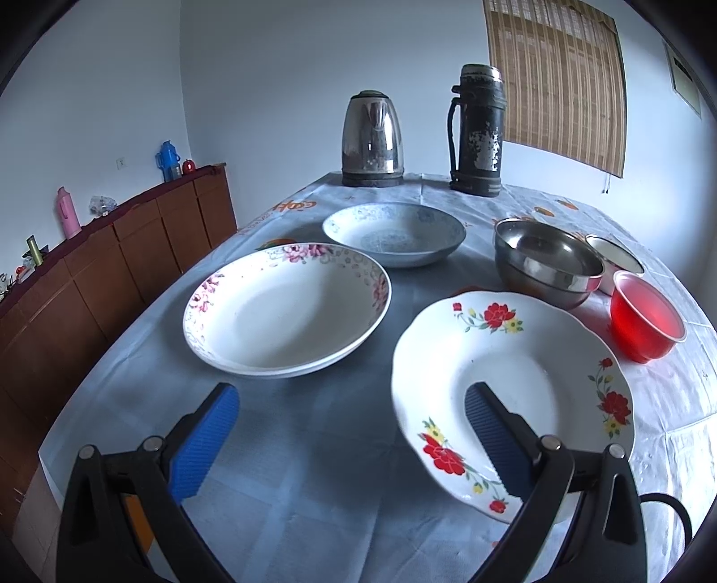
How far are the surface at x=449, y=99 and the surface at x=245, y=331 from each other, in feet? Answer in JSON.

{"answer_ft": 6.3}

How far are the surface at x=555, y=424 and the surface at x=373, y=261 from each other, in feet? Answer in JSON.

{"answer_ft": 0.7}

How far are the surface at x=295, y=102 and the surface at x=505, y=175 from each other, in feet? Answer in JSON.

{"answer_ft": 5.3}

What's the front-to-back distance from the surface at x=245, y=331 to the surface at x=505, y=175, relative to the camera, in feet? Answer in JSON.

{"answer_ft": 4.3}

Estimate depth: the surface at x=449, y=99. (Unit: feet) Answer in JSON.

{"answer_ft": 4.3}

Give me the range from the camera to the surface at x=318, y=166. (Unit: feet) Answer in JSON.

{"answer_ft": 6.2}

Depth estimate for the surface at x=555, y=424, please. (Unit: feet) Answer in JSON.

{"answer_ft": 0.4}

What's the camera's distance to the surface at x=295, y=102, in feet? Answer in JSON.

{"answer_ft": 5.2}

